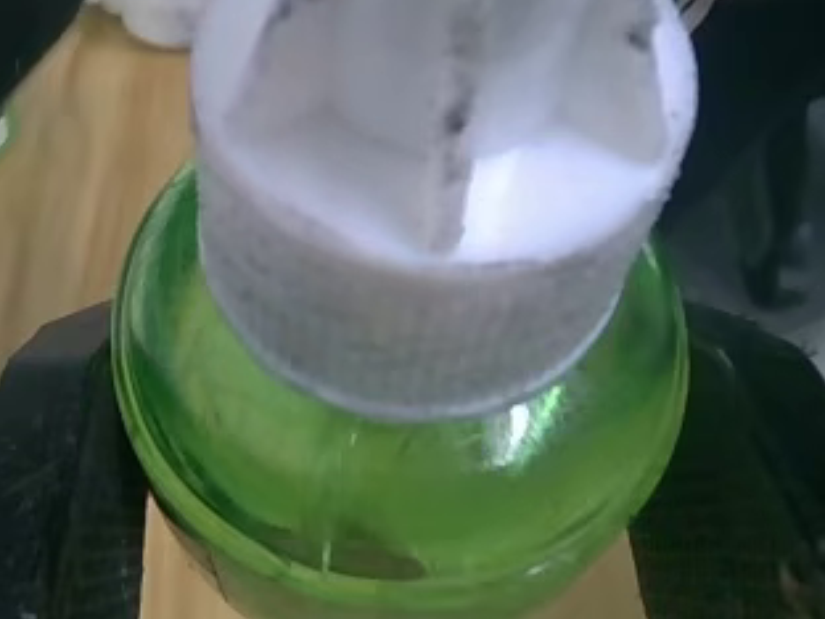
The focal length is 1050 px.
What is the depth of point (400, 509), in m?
0.064
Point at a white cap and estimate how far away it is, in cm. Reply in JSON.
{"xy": [445, 72], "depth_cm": 5.1}
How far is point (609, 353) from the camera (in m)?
0.067
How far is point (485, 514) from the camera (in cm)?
6.5
